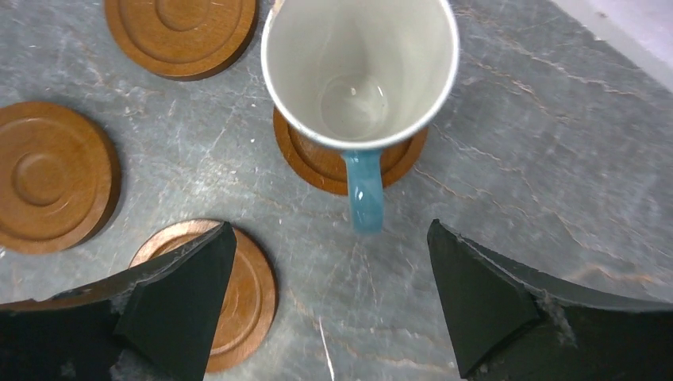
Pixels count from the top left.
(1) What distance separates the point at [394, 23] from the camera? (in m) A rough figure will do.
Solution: 0.17
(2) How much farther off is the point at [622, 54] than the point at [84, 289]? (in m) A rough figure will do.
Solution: 0.17
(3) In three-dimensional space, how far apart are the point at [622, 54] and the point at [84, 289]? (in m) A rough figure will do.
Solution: 0.34
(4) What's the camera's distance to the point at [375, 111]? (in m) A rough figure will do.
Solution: 0.23
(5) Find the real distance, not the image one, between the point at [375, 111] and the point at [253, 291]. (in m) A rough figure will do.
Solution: 0.15
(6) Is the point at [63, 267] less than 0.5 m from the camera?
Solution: Yes
